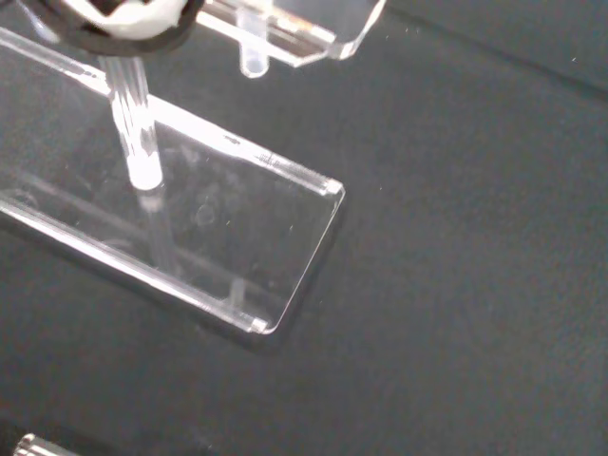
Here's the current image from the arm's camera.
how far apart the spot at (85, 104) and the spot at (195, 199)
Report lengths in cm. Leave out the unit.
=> 8.9
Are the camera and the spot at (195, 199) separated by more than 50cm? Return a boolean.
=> False
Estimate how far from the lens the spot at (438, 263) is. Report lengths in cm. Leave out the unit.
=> 31.8
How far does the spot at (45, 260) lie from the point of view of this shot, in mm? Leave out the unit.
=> 290
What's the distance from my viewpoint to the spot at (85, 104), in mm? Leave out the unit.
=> 334
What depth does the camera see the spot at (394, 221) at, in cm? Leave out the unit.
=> 32.6
